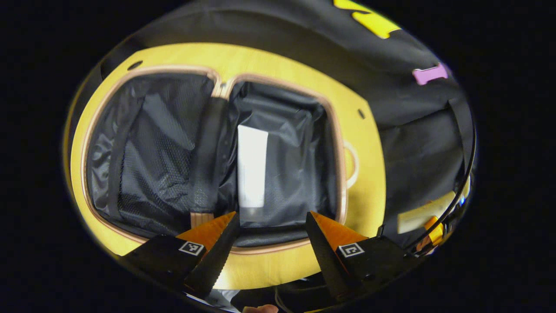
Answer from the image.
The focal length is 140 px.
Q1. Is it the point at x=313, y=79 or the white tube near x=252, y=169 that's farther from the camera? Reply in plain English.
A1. Of the point at x=313, y=79 and the white tube near x=252, y=169, the one sitting further away is the point at x=313, y=79.

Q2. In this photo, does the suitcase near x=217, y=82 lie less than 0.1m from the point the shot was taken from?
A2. No

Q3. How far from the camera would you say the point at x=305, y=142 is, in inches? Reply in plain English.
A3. The estimated depth of the point at x=305, y=142 from the camera is 11.0in.

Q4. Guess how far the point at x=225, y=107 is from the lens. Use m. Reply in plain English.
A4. The point at x=225, y=107 has a depth from the camera of 0.165m.

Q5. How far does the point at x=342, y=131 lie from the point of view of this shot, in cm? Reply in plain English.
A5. Along the camera's viewing axis, the point at x=342, y=131 is 37.5cm out.

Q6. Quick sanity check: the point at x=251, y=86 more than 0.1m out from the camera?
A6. Yes

